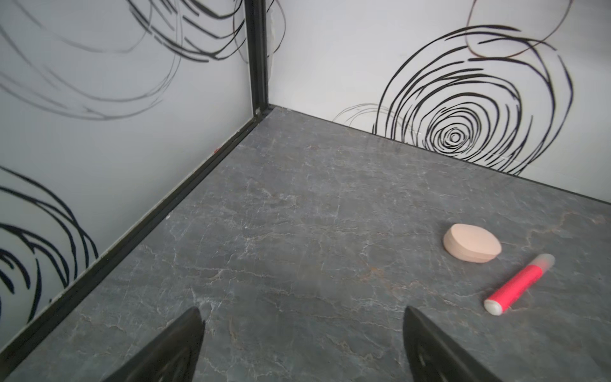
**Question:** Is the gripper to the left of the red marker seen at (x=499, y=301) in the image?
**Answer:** Yes

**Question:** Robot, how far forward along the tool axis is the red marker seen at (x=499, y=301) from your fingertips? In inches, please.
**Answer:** It's 3.6in.

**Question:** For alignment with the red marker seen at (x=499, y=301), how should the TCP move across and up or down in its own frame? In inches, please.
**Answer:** Move 8.2in right and 4.4in down.

